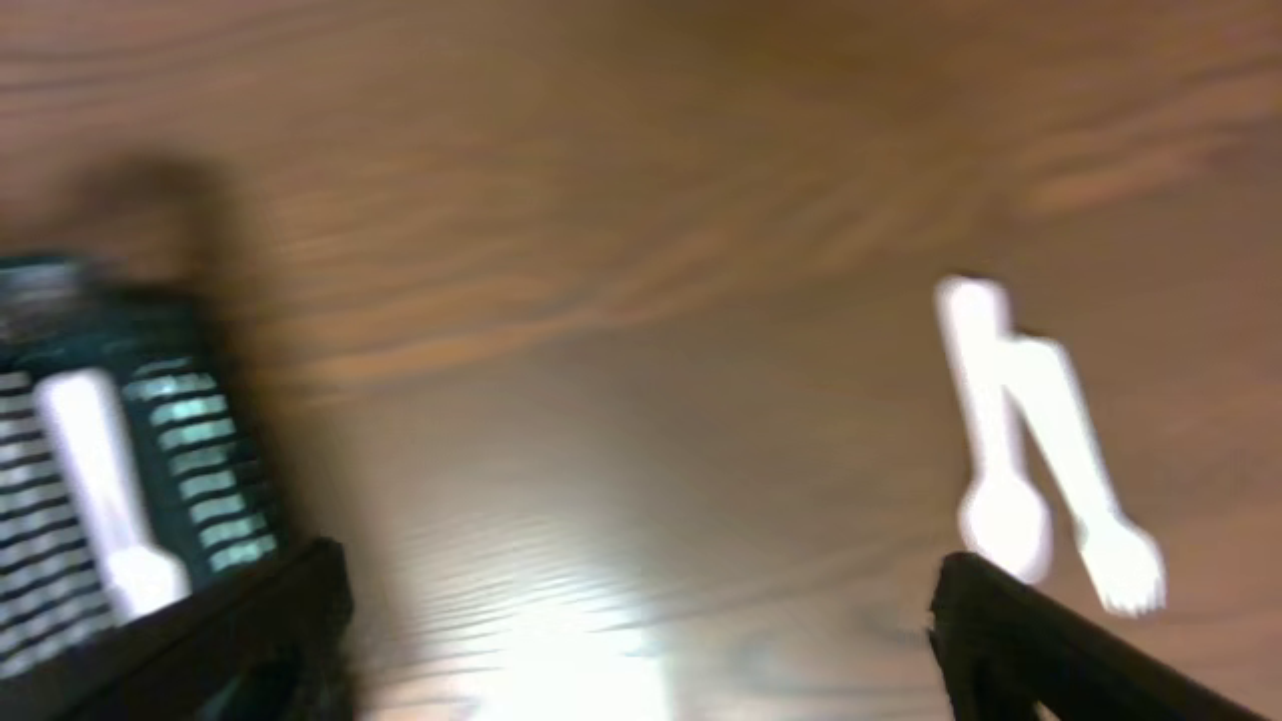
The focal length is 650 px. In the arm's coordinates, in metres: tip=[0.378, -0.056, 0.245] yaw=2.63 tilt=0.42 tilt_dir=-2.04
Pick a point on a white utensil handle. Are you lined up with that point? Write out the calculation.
White utensil handle: at (972, 309)
Going straight down, the gripper lands at: (646, 420)
Error right in the picture ≈ 0.171 m
Error up in the picture ≈ 0.061 m
Picture right, in the arm's axes = (cos(yaw), sin(yaw)) = (cos(2.63), sin(2.63)) = (-0.872, 0.490)
Picture up, in the arm's axes = (-sin(yaw), cos(yaw)) = (-0.490, -0.872)
Move = error right · picture right + error up · picture up = 0.171 · (-0.872, 0.490) + 0.061 · (-0.490, -0.872) = (-0.179, 0.031) m
New position = tip + move = (0.378, -0.056) + (-0.179, 0.031) = (0.199, -0.025) m
Distance to move = √((-0.179)² + 0.031²) = 0.182 m
Lined up (within 0.02 m)? 0.182 ≥ 0.02, so no
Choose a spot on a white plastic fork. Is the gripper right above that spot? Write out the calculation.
White plastic fork: at (1118, 549)
Going straight down, the gripper lands at: (646, 420)
Error right in the picture ≈ 0.253 m
Error up in the picture ≈ -0.067 m
Picture right, in the arm's axes = (cos(yaw), sin(yaw)) = (cos(2.63), sin(2.63)) = (-0.872, 0.490)
Picture up, in the arm's axes = (-sin(yaw), cos(yaw)) = (-0.490, -0.872)
Move = error right · picture right + error up · picture up = 0.253 · (-0.872, 0.490) + (-0.067) · (-0.490, -0.872) = (-0.188, 0.182) m
New position = tip + move = (0.378, -0.056) + (-0.188, 0.182) = (0.190, 0.126) m
Distance to move = √((-0.188)² + 0.182²) = 0.262 m
Lined up (within 0.02 m)? 0.262 ≥ 0.02, so no
